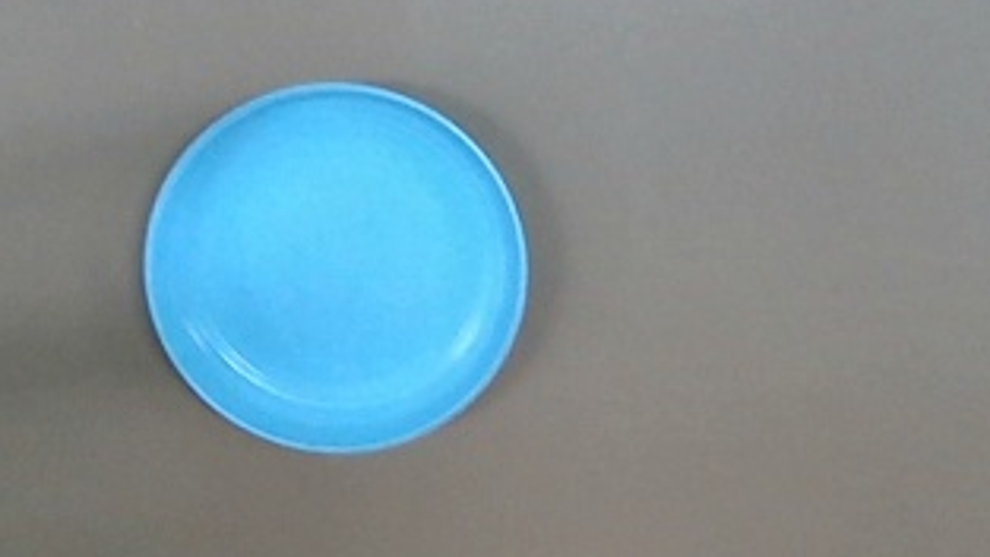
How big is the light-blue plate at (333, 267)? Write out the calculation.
Real size ~ 20.2 cm
Edges: (143, 269), (529, 269)
Apparent size = 529 - 143 = 386 px
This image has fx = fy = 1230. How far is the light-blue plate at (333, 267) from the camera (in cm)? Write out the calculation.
Distance = focal length * real size / apparent size = 1230 * 20.2 / 386 = 64.4 cm
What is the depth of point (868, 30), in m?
0.656
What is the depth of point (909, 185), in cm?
67.2
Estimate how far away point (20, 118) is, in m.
0.645
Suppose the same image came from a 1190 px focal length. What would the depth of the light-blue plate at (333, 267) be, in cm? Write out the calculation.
Distance = focal length * real size / apparent size = 1190 * 20.2 / 386 = 62.3 cm
